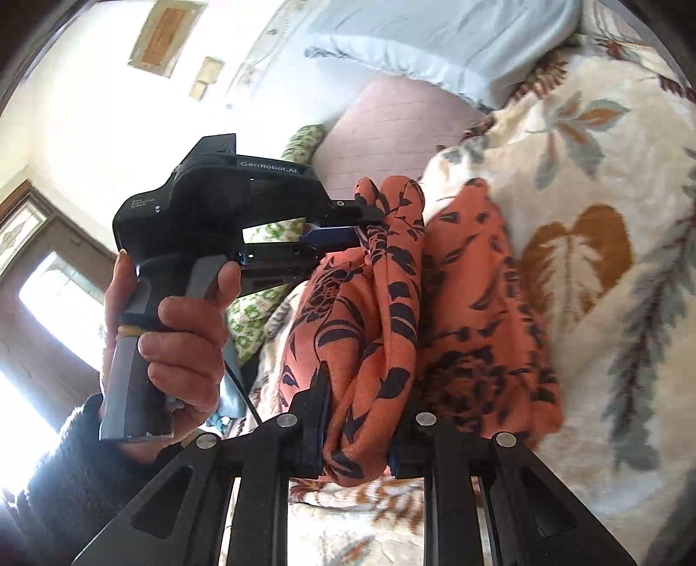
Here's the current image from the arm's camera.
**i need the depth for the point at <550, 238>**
17.4 centimeters.

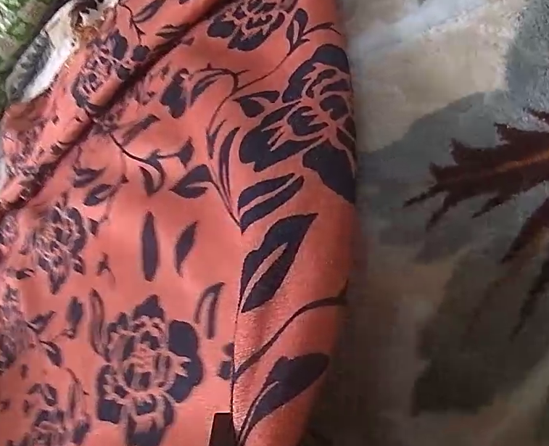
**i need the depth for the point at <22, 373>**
26.8 centimeters.

